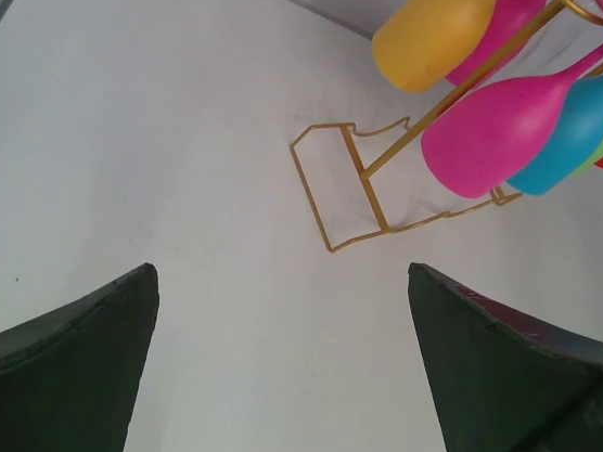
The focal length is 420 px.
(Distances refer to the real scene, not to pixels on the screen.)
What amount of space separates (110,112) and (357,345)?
38.7cm

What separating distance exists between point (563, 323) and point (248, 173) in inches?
21.06

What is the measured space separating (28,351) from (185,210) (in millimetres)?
396

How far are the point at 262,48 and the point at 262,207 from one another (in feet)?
0.81

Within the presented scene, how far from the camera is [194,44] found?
54.5 centimetres

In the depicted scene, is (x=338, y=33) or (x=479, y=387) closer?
(x=479, y=387)

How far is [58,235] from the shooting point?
397 mm

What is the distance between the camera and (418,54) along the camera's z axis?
382 millimetres

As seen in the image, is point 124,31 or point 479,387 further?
point 124,31

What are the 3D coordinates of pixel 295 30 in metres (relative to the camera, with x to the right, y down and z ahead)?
(-0.009, -0.296, 0.633)

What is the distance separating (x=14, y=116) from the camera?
1.369 feet

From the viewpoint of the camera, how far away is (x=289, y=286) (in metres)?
0.48

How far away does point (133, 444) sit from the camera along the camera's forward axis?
0.37 m

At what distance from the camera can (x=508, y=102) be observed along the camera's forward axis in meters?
0.33

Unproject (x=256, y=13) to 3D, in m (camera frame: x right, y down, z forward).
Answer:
(-0.066, -0.313, 0.612)

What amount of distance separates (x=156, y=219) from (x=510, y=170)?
1.123 feet

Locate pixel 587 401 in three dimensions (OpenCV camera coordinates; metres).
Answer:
(0.041, 0.025, 0.062)

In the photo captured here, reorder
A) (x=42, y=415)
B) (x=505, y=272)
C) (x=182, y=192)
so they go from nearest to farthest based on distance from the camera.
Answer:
1. (x=42, y=415)
2. (x=182, y=192)
3. (x=505, y=272)

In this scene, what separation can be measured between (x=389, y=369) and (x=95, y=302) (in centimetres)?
45.4

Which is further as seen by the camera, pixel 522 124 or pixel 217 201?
pixel 217 201

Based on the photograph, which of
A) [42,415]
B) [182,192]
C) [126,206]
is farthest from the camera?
[182,192]

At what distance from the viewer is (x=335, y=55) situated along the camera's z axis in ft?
2.14

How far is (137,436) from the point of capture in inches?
14.58
